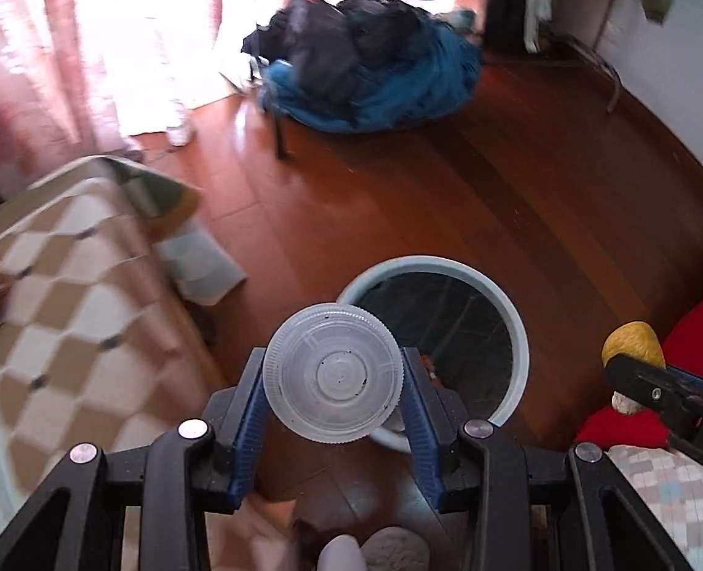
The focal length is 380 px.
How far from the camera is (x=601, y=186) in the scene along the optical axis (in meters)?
0.953

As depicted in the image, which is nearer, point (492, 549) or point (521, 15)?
point (492, 549)

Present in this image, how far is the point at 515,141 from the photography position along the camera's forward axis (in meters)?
1.009

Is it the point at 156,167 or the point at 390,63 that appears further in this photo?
the point at 156,167

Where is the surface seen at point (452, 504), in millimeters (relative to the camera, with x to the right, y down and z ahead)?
(22, 47, 69)

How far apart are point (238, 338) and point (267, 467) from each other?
9.97 inches

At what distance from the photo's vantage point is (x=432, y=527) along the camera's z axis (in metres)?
0.556

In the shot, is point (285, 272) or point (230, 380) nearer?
point (230, 380)

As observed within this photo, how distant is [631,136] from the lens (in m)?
1.113

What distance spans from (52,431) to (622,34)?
78.37 inches

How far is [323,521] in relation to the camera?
1.827ft

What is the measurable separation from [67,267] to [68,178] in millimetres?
126

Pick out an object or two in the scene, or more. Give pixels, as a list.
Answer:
- clear plastic lid [333, 373]

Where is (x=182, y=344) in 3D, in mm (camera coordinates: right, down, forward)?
(-171, 62, 356)

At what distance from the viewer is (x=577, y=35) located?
1.173 m

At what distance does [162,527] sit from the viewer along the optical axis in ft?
0.158

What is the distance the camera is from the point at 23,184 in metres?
0.671

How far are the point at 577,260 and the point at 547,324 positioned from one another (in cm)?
21.4
